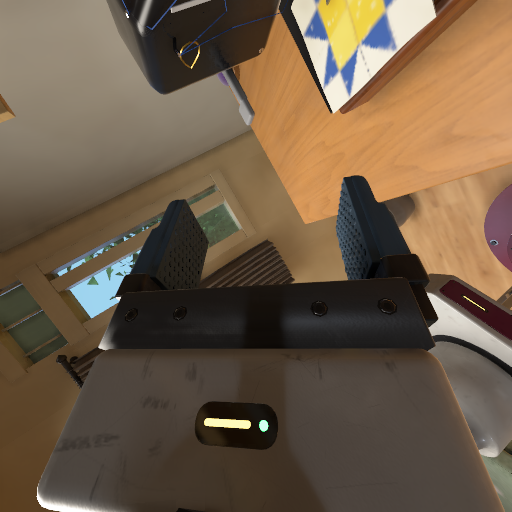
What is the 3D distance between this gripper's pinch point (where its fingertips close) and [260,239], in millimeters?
1254

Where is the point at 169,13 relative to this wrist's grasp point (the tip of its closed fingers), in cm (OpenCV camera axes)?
(-6.4, -13.9, 1.7)

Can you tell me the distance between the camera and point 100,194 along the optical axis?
3.528ft

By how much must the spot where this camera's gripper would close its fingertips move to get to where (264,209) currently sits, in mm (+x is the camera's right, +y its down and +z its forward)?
(49, -273, 1257)

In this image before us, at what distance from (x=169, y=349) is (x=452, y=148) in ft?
1.211

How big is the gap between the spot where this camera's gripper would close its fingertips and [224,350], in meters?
0.087

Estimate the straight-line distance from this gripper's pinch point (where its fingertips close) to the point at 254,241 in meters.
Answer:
1.244

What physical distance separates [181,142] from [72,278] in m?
0.901

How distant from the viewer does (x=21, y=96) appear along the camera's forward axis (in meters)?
0.489

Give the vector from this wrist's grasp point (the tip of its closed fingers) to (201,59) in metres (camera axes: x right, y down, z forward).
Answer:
(-0.054, -0.152, 0.066)

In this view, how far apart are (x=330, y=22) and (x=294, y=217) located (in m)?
1.217

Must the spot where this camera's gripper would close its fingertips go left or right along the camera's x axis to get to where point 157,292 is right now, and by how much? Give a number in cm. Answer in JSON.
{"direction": "left", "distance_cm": 4.0}

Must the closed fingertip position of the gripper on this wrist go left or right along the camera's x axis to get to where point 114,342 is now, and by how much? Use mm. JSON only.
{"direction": "left", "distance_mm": 49}

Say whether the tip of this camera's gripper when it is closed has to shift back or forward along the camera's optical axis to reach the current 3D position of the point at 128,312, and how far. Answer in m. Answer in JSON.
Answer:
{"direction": "back", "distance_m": 0.056}

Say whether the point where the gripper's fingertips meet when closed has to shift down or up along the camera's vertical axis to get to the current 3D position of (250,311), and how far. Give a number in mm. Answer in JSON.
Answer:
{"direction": "down", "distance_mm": 41}

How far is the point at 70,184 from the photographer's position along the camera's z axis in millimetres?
874

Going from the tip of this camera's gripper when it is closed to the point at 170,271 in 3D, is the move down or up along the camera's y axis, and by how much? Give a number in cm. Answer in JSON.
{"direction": "down", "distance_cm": 3.2}

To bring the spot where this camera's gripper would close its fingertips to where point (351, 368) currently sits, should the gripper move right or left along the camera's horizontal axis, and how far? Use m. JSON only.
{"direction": "right", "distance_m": 0.017}

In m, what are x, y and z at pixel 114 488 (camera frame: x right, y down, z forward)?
(-0.030, 0.049, 0.046)

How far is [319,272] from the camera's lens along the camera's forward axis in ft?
4.864
